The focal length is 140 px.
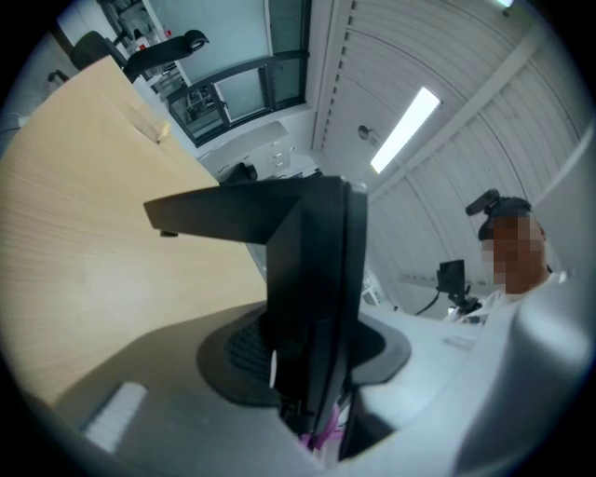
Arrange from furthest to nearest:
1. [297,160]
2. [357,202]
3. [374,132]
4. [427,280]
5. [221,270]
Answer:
[297,160]
[427,280]
[374,132]
[221,270]
[357,202]

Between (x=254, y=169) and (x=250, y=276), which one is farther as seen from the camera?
(x=254, y=169)

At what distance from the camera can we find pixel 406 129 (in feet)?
2.992

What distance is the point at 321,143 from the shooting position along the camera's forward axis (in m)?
2.876

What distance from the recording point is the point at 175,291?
21.0 cm

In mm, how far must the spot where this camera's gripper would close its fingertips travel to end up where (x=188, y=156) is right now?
872

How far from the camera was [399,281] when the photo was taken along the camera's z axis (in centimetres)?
245.7

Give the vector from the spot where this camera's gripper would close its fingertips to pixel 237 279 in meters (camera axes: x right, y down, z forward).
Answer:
(-0.252, 0.125, 0.405)

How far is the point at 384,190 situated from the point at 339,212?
2290 millimetres

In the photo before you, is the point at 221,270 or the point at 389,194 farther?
the point at 389,194

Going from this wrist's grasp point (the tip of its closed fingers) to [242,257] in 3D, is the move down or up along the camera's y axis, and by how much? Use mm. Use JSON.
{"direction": "down", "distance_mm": 66}

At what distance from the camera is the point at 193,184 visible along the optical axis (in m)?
0.508

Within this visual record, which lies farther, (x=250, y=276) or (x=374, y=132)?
(x=374, y=132)

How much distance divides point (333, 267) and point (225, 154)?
2.296m

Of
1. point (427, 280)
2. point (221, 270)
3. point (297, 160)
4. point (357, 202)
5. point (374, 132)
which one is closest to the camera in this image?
point (357, 202)

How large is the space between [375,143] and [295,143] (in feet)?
5.341

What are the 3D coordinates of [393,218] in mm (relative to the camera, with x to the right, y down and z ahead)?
(1611, -283, 2150)

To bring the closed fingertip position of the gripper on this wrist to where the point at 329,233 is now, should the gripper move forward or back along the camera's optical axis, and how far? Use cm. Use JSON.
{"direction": "back", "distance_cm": 4.8}

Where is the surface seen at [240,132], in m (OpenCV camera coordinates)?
(-0.906, -1.572, 1.787)

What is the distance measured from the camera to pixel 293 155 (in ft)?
9.653

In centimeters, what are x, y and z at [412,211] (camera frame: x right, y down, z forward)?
(164.1, -33.6, 172.2)

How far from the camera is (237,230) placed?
0.069m

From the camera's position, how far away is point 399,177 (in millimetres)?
1494

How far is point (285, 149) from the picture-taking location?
6.903ft

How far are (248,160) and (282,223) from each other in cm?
224.8

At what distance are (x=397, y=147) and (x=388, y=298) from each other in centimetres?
343.3

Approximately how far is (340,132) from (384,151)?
1.285 m
